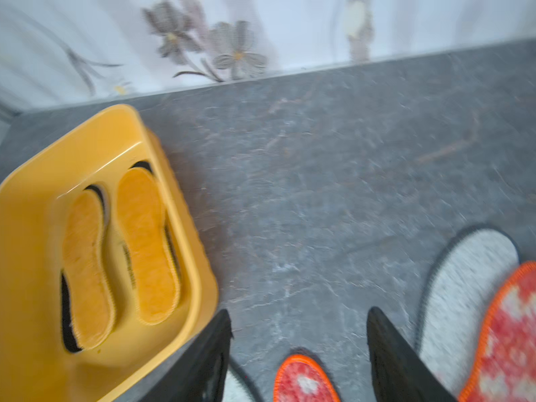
<question>Where does the taller yellow box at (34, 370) lie vertically with respect to the gripper's line of approach, according to the wrist camera?
[1] down 0.202 metres
[2] up 0.202 metres</question>
<answer>1</answer>
<question>Report fingertip-to-yellow insole at (139, 208) range.
[1] 0.577 metres
[2] 0.331 metres</question>
<answer>2</answer>
<question>gripper pushed 0.053 metres where it points... still short of the taller yellow box?
[1] Yes
[2] No</question>
<answer>1</answer>
<question>What side-to-side motion aligns the claw with the taller yellow box?
[1] right 0.306 metres
[2] left 0.306 metres</question>
<answer>2</answer>
